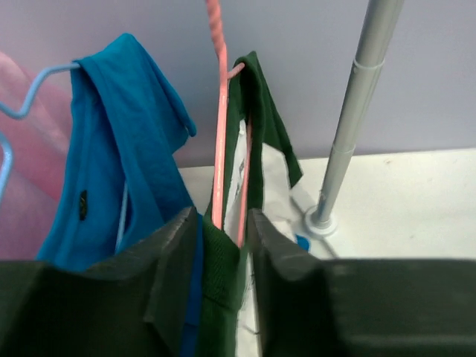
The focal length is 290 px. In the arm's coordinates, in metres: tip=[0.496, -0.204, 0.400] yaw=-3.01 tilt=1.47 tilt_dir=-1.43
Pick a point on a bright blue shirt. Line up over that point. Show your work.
Bright blue shirt: at (126, 148)
Where the gripper would land: (242, 323)
Error right in the picture ≈ -0.085 m
Error up in the picture ≈ 0.086 m
Picture right, in the arm's axes = (cos(yaw), sin(yaw)) = (cos(-3.01), sin(-3.01)) = (-0.991, -0.131)
Picture up, in the arm's axes = (-sin(yaw), cos(yaw)) = (0.131, -0.991)
Move = error right · picture right + error up · picture up = -0.085 · (-0.991, -0.131) + 0.086 · (0.131, -0.991) = (0.096, -0.074) m
Goal = tip + move = (0.496, -0.204) + (0.096, -0.074) = (0.592, -0.278) m
Length of the move = √(0.096² + (-0.074)²) = 0.121 m
Lined up already (within 0.02 m)? 0.121 ≥ 0.02, so no
